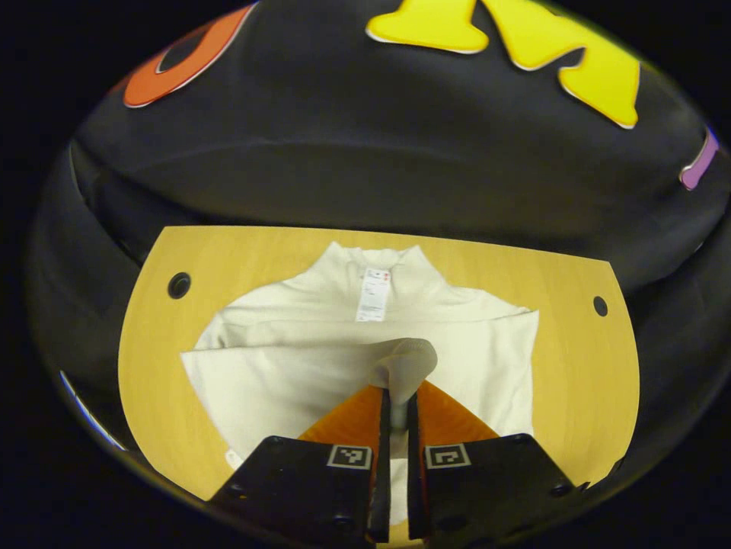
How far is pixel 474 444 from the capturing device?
56 mm

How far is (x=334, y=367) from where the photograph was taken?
0.219 meters

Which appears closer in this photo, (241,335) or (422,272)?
(241,335)

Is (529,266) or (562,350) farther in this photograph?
(529,266)

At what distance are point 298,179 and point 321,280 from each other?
151 millimetres

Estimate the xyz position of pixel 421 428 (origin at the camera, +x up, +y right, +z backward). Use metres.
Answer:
(-0.070, 0.019, -0.077)

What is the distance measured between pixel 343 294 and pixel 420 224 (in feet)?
0.529

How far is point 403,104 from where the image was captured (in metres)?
0.173

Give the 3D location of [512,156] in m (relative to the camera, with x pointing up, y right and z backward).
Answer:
(0.154, 0.158, -0.207)

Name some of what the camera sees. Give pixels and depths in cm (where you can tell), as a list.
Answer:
- wooden table (572, 381): 24.1 cm
- cream long-sleeved garment (283, 358): 22.3 cm
- sleeve (405, 358)

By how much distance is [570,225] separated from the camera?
28.2 centimetres

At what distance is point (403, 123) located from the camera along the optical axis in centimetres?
19.4

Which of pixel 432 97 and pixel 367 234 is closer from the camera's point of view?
pixel 432 97

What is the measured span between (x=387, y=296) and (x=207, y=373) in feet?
0.808

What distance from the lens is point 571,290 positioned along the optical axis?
1.127 feet

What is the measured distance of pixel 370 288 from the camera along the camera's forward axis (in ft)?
1.015

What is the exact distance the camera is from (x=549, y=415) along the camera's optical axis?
212 millimetres

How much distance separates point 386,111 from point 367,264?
0.713 ft
